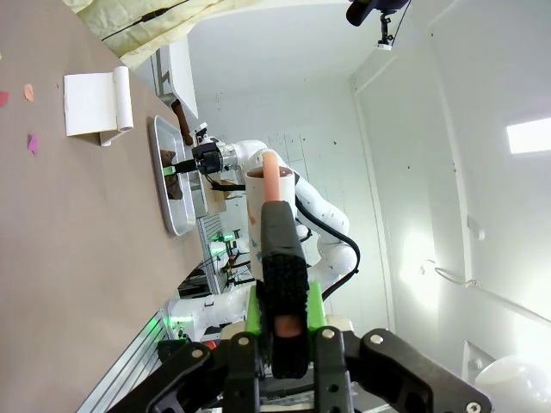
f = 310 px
Along the camera's viewing axis, pixel (121, 123) is 42 cm out.
Pixel (444, 113) is at a depth of 248 cm.
Relative to the camera, pixel (455, 169) sits at a depth of 254 cm.
Of the two, pixel (313, 89) and pixel (386, 94), the farther is pixel (313, 89).
Straight-line distance, pixel (386, 94) to pixel (372, 260): 237 cm.
